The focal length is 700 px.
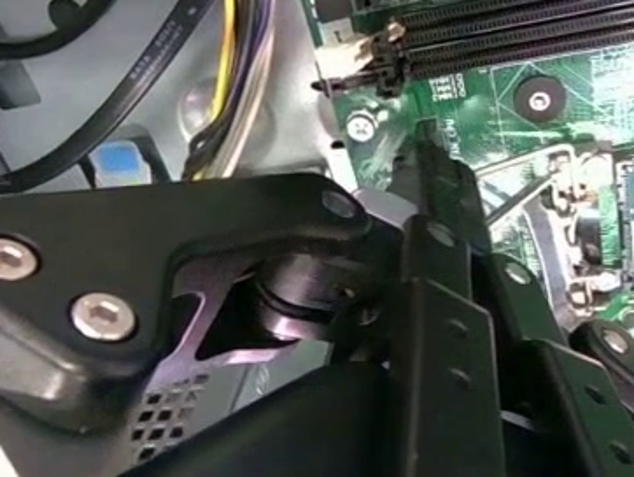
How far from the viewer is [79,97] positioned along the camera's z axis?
7.91 inches

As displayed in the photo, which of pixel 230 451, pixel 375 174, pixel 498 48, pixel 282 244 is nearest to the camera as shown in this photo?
pixel 230 451

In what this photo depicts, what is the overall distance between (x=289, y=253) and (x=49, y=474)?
0.047 metres

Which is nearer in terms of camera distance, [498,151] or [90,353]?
[90,353]

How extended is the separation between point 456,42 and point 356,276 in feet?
0.227

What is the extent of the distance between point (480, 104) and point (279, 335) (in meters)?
0.085

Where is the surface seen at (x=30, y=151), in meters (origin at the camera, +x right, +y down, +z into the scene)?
(-0.086, -0.026, 0.216)

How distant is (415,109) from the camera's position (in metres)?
0.170

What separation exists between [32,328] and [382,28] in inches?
4.27

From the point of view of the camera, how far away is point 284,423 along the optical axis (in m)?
0.075

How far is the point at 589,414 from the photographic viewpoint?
0.086 m

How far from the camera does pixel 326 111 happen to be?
0.186m

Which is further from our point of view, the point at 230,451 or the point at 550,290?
the point at 550,290

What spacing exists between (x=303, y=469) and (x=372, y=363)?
0.022 metres

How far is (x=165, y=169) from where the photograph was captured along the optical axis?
0.209m

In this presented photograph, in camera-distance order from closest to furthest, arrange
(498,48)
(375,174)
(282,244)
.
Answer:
(282,244) → (498,48) → (375,174)

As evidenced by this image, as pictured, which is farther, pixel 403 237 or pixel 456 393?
pixel 403 237

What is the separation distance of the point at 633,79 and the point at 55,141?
6.33 inches

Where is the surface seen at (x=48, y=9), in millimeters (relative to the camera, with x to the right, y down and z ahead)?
(-70, -60, 186)

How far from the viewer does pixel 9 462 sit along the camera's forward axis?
68 millimetres

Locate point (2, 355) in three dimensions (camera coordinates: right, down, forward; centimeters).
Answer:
(-3.0, 1.1, 7.0)

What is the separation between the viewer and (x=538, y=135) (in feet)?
0.546

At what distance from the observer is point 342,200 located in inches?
4.61
